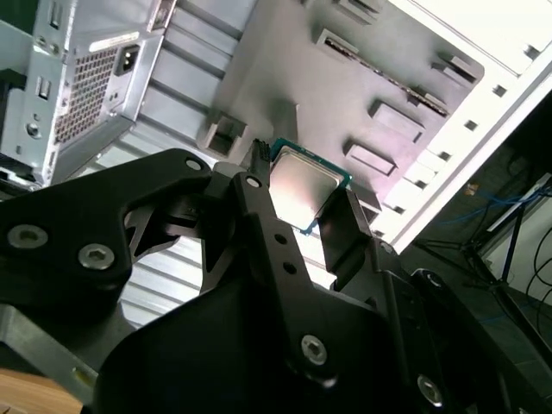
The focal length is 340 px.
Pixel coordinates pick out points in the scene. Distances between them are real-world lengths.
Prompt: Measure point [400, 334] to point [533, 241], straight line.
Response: 1.571 m

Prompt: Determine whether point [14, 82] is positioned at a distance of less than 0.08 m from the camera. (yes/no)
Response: no

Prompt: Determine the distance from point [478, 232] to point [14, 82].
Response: 1.614 m

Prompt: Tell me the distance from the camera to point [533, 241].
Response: 1.309 m

